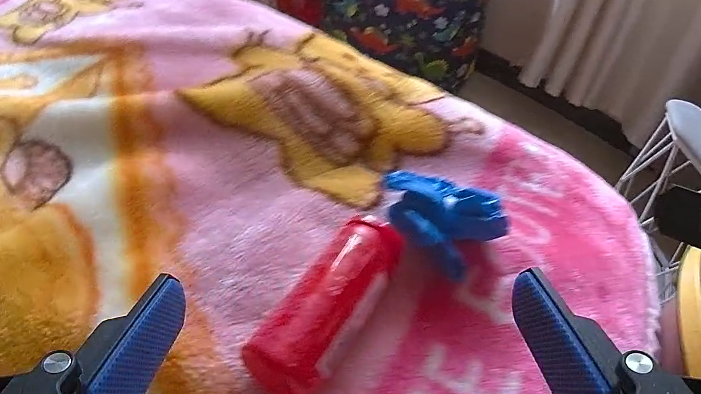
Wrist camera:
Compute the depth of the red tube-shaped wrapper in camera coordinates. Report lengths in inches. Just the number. 5.4
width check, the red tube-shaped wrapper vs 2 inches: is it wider no
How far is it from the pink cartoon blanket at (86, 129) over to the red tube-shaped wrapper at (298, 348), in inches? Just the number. 7.8
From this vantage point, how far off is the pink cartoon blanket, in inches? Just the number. 8.9
